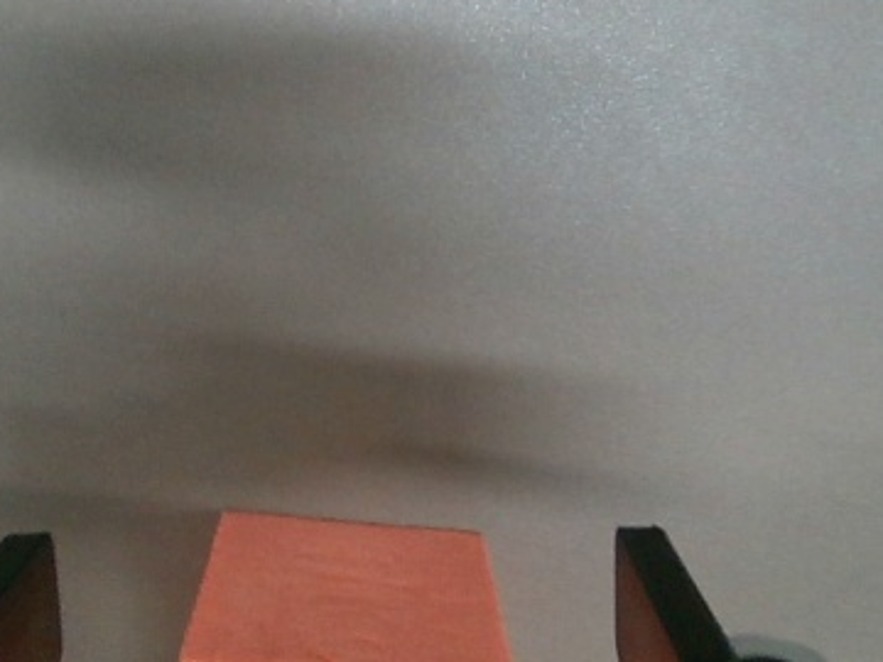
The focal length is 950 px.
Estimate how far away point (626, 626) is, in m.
0.144
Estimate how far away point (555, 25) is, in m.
0.209
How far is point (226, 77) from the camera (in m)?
0.208
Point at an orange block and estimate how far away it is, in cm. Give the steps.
Position in the image: (342, 650)
Edges: (182, 649), (508, 649)
Size in the image = 508 - 182 = 326 px
Physical size ~ 6.3 cm
Depth = focal length * physical size / size in the image = 950 * 6.3 / 326 = 18.4 cm
